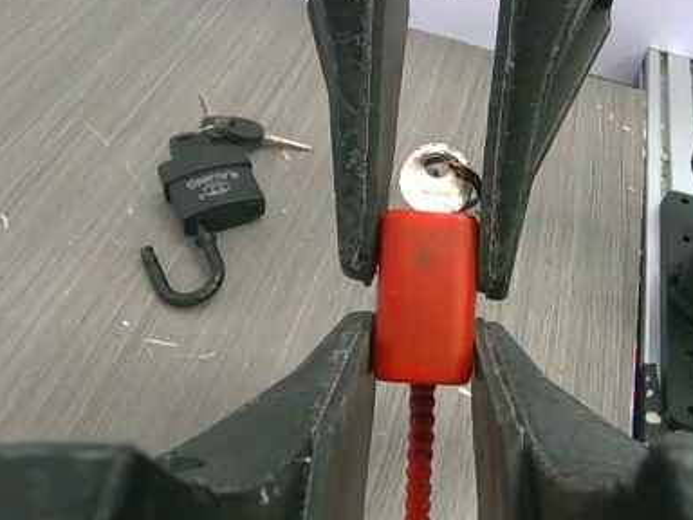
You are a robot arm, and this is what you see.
Q1. Give the along-axis distance from the fingertip plane to the lock near <210, 185>.
(1) 228 mm
(2) 341 mm
A1. (1) 228 mm

Q2. The lock near <210, 185> - right of the hand or not?
(1) No
(2) Yes
A2. (1) No

Q3. Distance from the end of the fingers to the key near <222, 129>, please.
(1) 707 mm
(2) 1320 mm
(3) 203 mm
(4) 379 mm
A3. (4) 379 mm

Q4. What distance is the red padlock near <426, 269> from the camera at?
(1) 126 mm
(2) 250 mm
A4. (1) 126 mm

Q5. How far should the hand move laterally to line up with the red padlock near <426, 269>?
A5. Right 2 mm

